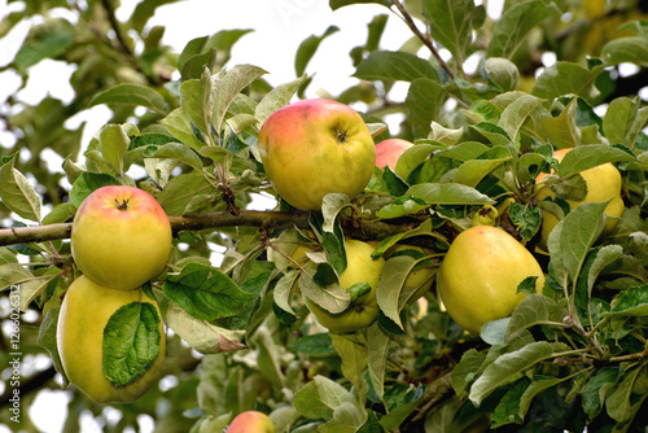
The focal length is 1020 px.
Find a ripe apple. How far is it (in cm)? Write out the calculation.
Pixel: (90, 340)
Edges: (78, 278), (119, 402)
Size in the image = sqrt((119 - 78)**2 + (402 - 278)**2) = 131 px
Real size ~ 8.7 cm
Depth = focal length * real size / size in the image = 1020 * 8.7 / 131 = 67.7 cm
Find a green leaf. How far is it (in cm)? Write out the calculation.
Pixel: (512, 367)
Edges: (469, 394), (561, 342)
Size in the image = sqrt((561 - 469)**2 + (394 - 342)**2) = 106 px
Real size ~ 6.7 cm
Depth = focal length * real size / size in the image = 1020 * 6.7 / 106 = 64.5 cm
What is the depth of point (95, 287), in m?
0.679
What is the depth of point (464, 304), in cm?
69.2
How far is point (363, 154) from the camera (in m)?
0.687
